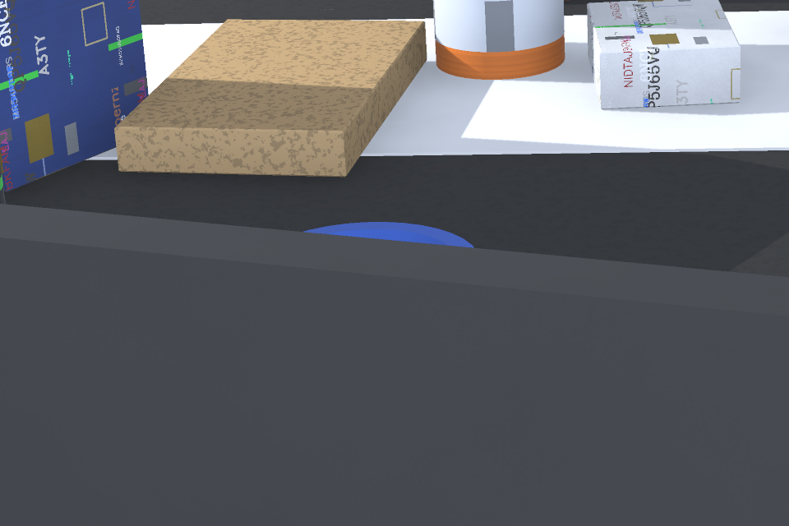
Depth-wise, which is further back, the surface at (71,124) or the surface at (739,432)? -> the surface at (71,124)
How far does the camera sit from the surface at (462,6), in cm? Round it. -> 111 cm
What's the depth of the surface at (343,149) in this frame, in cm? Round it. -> 99 cm
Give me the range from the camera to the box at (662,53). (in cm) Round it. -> 105 cm
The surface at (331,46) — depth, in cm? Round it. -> 111 cm
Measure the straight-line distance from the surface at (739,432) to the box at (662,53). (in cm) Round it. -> 62 cm
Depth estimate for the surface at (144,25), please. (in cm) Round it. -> 126 cm
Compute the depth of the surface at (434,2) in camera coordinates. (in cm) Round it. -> 113 cm
